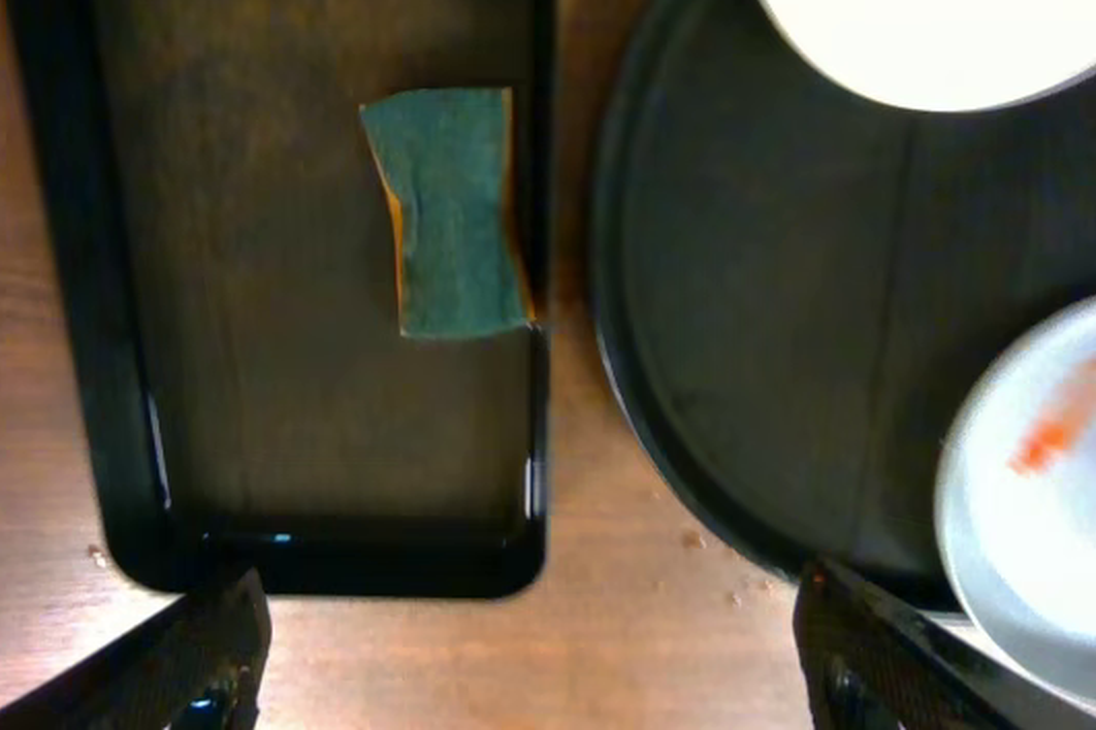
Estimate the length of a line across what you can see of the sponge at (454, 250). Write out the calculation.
True size ≈ 9.8 cm
Edge pixels: (434, 89), (465, 339)
Size in pixels = √((465 - 434)² + (339 - 89)²) = 252 px
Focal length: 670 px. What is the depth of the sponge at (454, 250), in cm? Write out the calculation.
Depth = focal length · true size / size in pixels = 670 · 9.8 / 252 = 26.1 cm
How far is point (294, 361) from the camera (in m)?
0.304
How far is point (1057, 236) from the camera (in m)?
0.287
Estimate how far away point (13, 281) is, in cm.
29.6
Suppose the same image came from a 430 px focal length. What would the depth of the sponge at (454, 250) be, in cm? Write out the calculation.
Depth = focal length · true size / size in pixels = 430 · 9.8 / 252 = 16.7 cm
